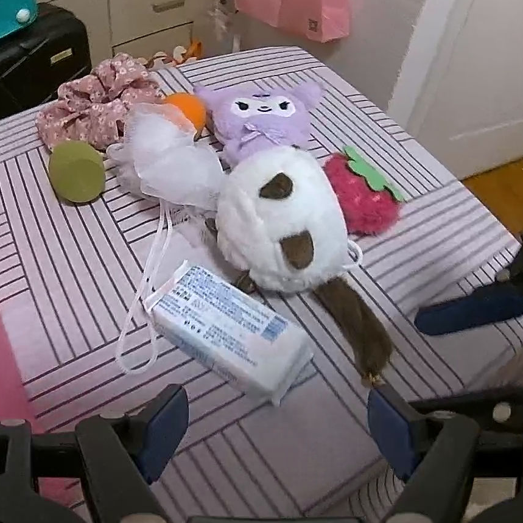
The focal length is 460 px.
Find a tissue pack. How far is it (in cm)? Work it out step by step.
Location: (231, 338)
Opposite edges: (206, 367), (250, 296)
Apparent span = √((250 - 206)² + (367 - 296)²) = 84 px
Real span ≈ 4.6 cm
Depth = focal length · real span / apparent span = 460 · 4.6 / 84 = 25.2 cm
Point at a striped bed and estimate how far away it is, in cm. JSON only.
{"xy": [360, 120], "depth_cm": 39.9}
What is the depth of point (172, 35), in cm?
111.9
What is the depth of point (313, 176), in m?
0.241
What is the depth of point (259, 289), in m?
0.281
